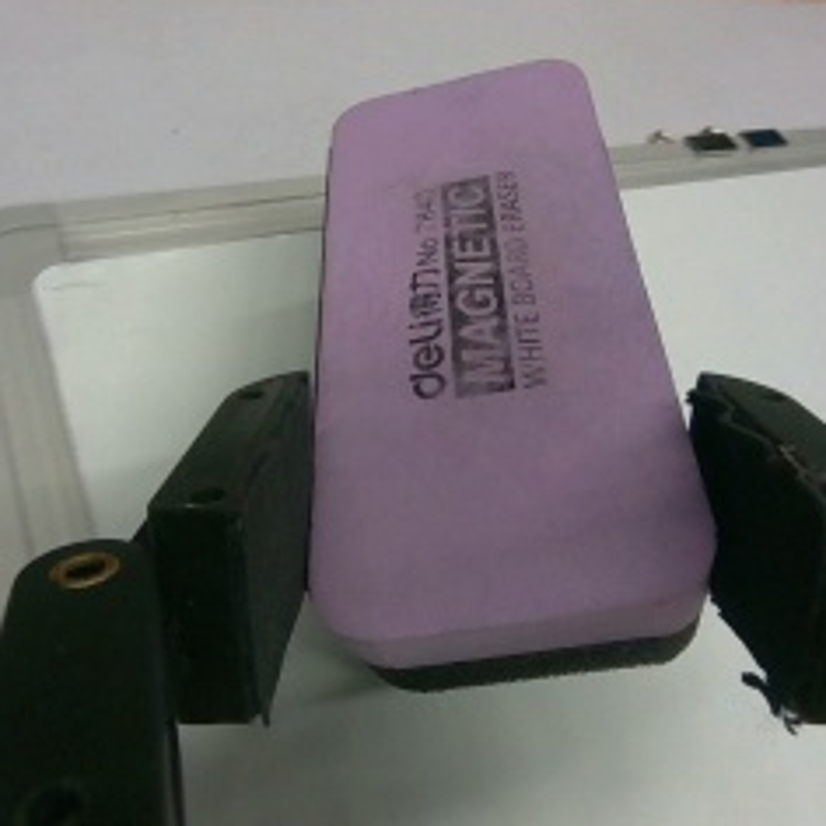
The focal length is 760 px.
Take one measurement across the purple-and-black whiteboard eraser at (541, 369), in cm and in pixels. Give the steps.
Physical size ≈ 4.3 cm
Edge pixels: (321, 396), (662, 355)
Apparent size = √((662 − 321)² + (396 − 355)²) = 343 px
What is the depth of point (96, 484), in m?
0.14
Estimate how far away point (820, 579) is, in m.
0.07
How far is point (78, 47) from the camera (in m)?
0.22
